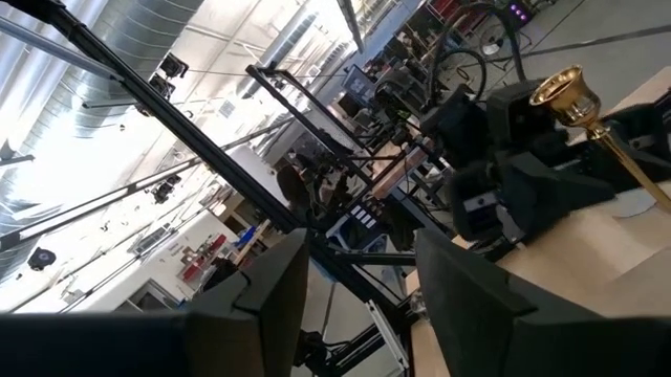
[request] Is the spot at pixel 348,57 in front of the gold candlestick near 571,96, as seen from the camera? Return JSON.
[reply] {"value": false}
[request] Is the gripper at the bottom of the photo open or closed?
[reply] It is open.
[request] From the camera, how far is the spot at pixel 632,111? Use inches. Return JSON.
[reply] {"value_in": 10.8}
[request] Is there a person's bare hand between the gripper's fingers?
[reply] No.
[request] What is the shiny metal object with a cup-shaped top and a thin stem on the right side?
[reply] It looks like a gold-colored candlestick.
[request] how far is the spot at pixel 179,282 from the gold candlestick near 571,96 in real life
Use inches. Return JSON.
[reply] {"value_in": 203.3}
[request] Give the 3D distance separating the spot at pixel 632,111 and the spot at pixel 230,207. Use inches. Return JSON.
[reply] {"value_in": 206.2}
